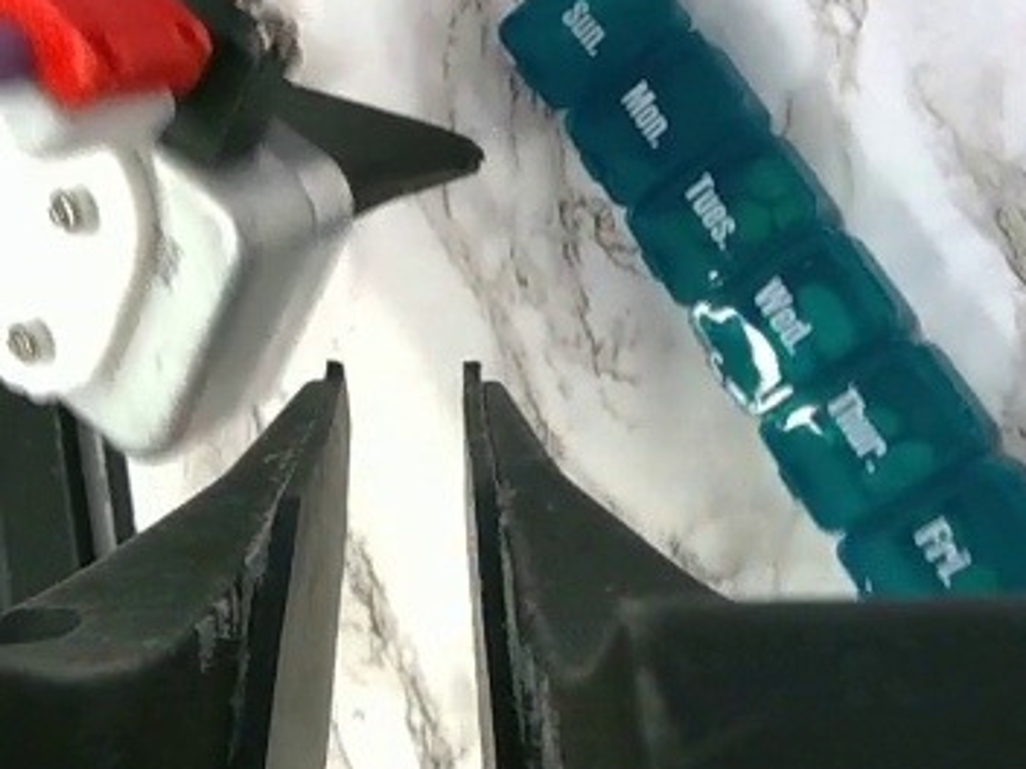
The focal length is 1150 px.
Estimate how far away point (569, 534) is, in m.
0.093
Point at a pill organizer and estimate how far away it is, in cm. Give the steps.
Pixel: (881, 441)
Edges: (709, 355), (863, 245)
Size in the image = sqrt((863 - 709)^2 + (355 - 245)^2) = 189 px
Real size: about 4.0 cm
Depth = focal length * real size / size in the image = 1150 * 4.0 / 189 = 24.3 cm
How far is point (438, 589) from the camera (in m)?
0.321
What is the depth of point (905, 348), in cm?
23.4
